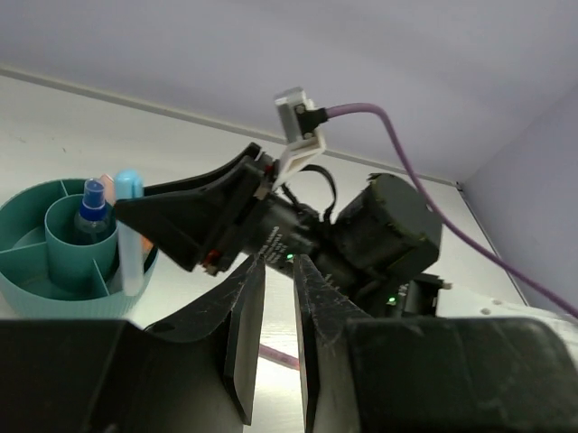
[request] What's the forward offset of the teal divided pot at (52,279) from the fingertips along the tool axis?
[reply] Around 0.096m to go.
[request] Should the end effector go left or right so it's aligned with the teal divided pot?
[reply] Confirmed: left.
